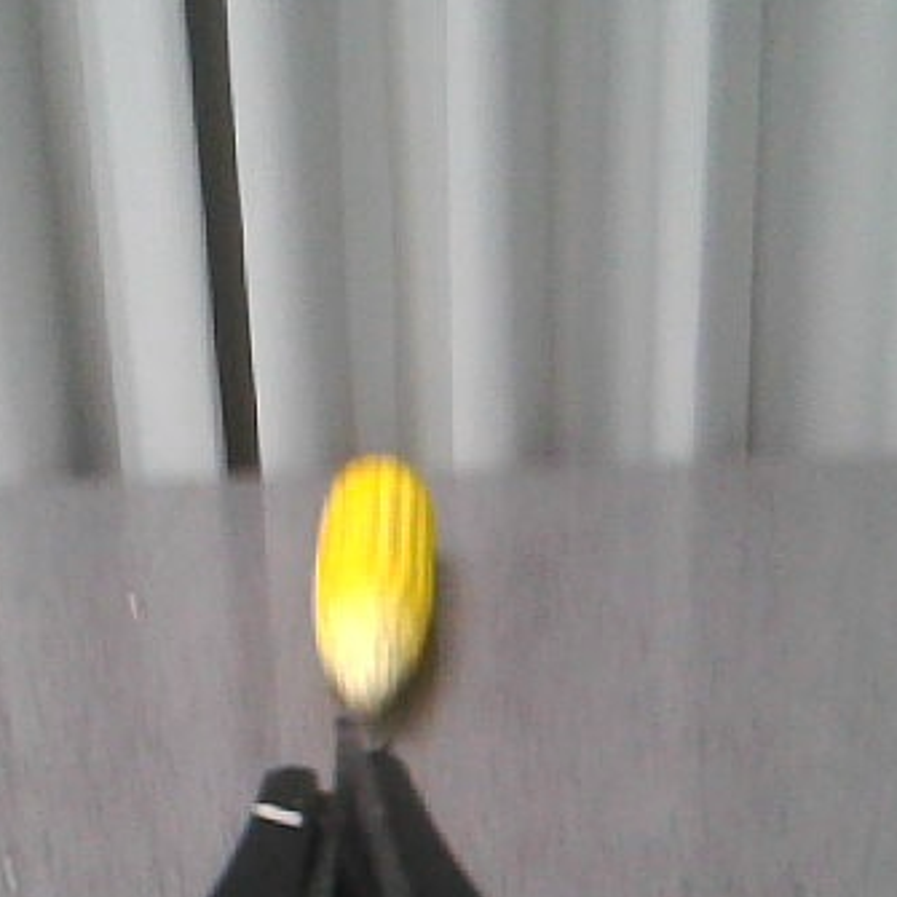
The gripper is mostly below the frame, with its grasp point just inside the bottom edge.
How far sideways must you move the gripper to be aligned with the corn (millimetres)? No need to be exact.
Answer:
right by 16
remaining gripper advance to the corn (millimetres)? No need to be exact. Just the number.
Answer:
351
